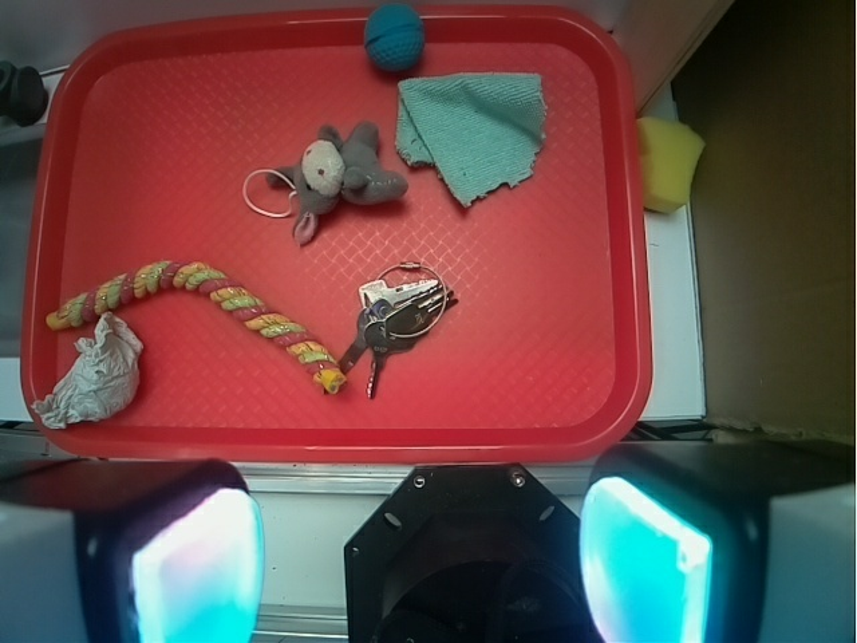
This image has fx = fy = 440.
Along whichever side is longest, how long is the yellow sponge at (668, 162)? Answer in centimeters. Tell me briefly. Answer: At full length, the yellow sponge at (668, 162) measures close to 6 cm.
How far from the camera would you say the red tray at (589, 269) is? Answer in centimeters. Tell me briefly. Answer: From the viewpoint of this photo, the red tray at (589, 269) is 29 cm away.
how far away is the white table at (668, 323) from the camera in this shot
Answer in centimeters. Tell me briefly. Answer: The z-distance from the camera to the white table at (668, 323) is 29 cm.
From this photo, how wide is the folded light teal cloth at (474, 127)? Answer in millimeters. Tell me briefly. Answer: For the folded light teal cloth at (474, 127), the width is 100 mm.
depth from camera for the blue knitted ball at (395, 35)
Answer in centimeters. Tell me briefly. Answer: In camera coordinates, the blue knitted ball at (395, 35) has a depth of 28 cm.
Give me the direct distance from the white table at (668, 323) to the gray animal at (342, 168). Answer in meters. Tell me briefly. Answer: From the white table at (668, 323) to the gray animal at (342, 168) it is 0.23 m.
